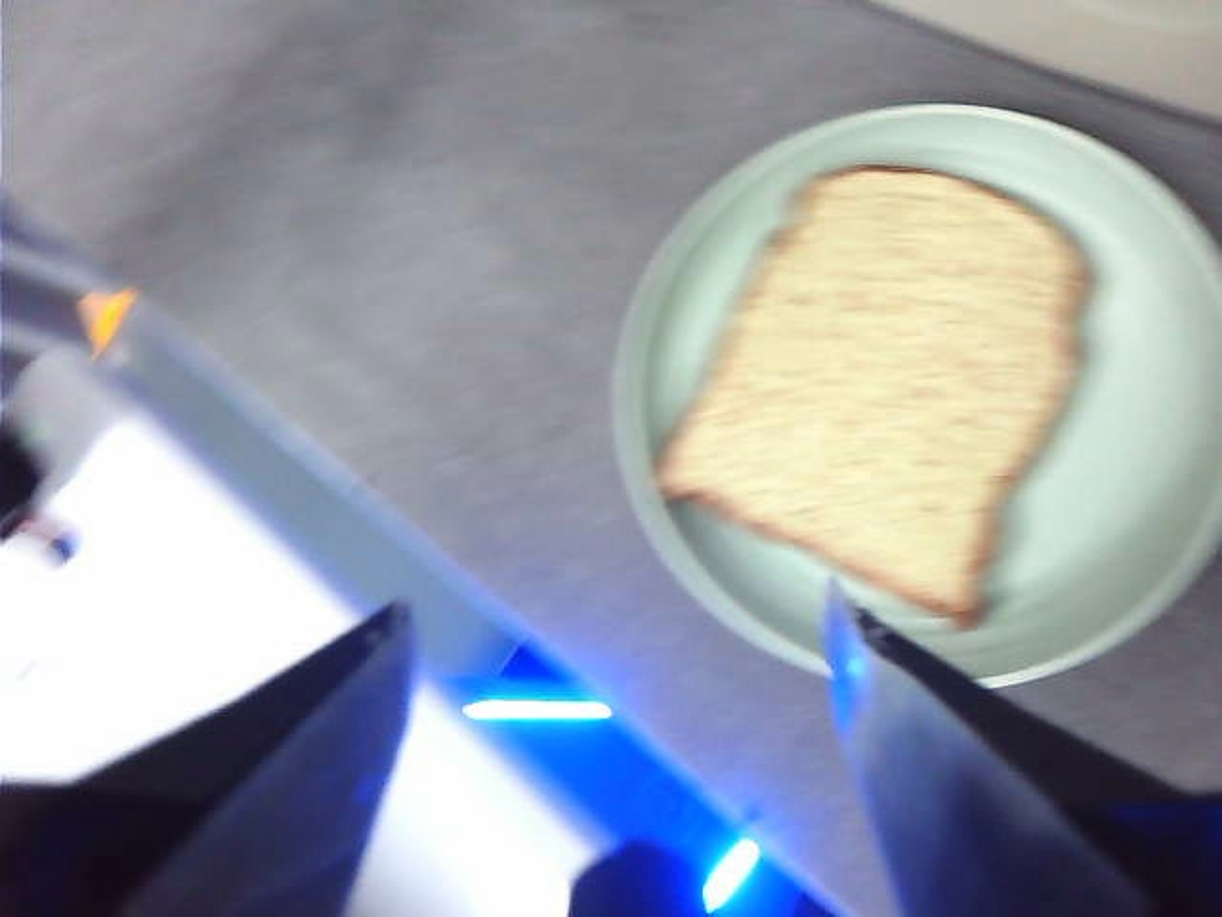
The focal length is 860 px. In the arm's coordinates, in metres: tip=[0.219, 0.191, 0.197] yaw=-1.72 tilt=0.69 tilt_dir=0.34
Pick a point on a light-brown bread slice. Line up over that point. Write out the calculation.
Light-brown bread slice: at (888, 383)
Where the gripper would land: (807, 642)
Error right in the image ~ 0.032 m
Error up in the image ~ 0.087 m
Image right, in the arm's axes = (cos(yaw), sin(yaw)) = (cos(-1.72), sin(-1.72)) = (-0.149, -0.989)
Image up, in the arm's axes = (-sin(yaw), cos(yaw)) = (0.989, -0.149)
Move = error right * image right + error up * image up = 0.032 * (-0.149, -0.989) + 0.087 * (0.989, -0.149) = (0.081, -0.045) m
Target = tip + move = (0.219, 0.191) + (0.081, -0.045) = (0.300, 0.146) m
Length of the move = sqrt(0.081**2 + (-0.045)**2) = 0.093 m
Lined up to begin with (within 0.02 m)? 0.093 >= 0.02, so no
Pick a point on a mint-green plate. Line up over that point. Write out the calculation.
Mint-green plate: at (1114, 520)
Where the gripper would land: (807, 642)
Error right in the image ~ 0.097 m
Error up in the image ~ 0.040 m
Image right, in the arm's axes = (cos(yaw), sin(yaw)) = (cos(-1.72), sin(-1.72)) = (-0.149, -0.989)
Image up, in the arm's axes = (-sin(yaw), cos(yaw)) = (0.989, -0.149)
Move = error right * image right + error up * image up = 0.097 * (-0.149, -0.989) + 0.040 * (0.989, -0.149) = (0.025, -0.102) m
Target = tip + move = (0.219, 0.191) + (0.025, -0.102) = (0.244, 0.089) m
Length of the move = sqrt(0.025**2 + (-0.102)**2) = 0.105 m
Lined up to begin with (within 0.02 m)? 0.105 >= 0.02, so no
